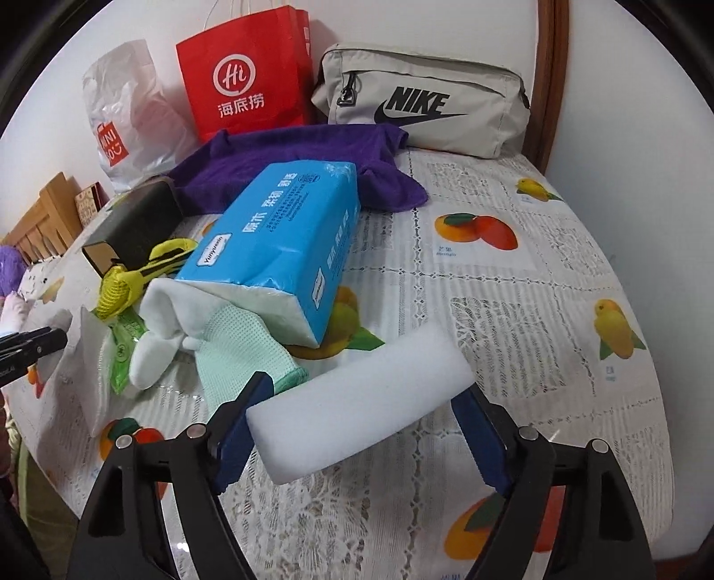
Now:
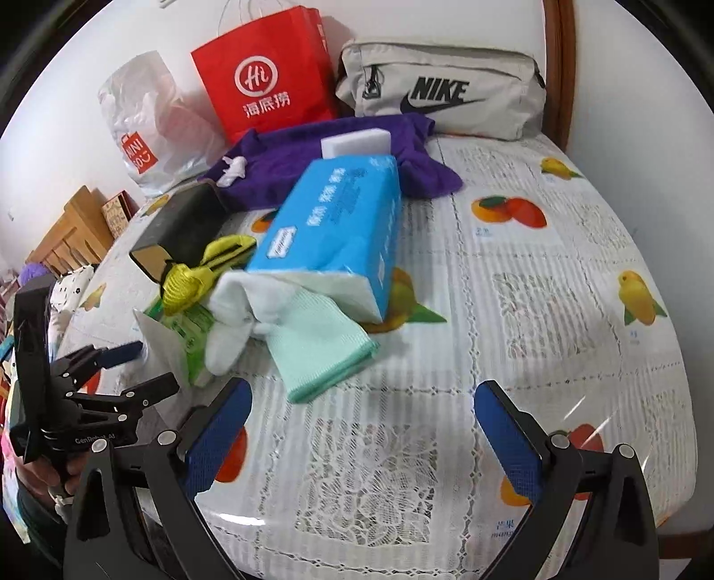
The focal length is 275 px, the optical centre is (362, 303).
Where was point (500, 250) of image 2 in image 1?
[463, 271]
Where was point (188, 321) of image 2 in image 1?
[121, 328]
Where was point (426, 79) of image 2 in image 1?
[405, 89]
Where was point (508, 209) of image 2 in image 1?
[476, 227]
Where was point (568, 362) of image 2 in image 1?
[532, 402]
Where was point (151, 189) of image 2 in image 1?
[121, 184]
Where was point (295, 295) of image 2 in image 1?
[220, 309]
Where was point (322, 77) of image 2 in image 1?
[300, 81]
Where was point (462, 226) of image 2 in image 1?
[422, 244]
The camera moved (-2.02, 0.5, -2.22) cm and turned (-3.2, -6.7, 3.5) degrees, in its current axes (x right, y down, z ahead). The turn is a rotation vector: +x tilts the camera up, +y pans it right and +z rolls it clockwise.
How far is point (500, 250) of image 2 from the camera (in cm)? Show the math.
Same point in image 1: (463, 271)
Lens distortion: too large to triangulate
Depth by eye ≈ 21.8 cm
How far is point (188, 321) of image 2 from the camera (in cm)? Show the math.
Same point in image 1: (121, 328)
Lens distortion: too large to triangulate
Depth by eye ≈ 18.6 cm
